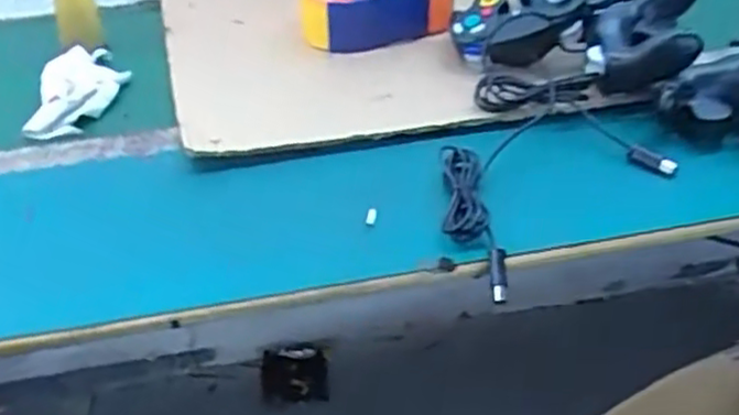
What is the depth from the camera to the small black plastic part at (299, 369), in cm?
147.5
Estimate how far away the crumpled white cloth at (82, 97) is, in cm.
77.3
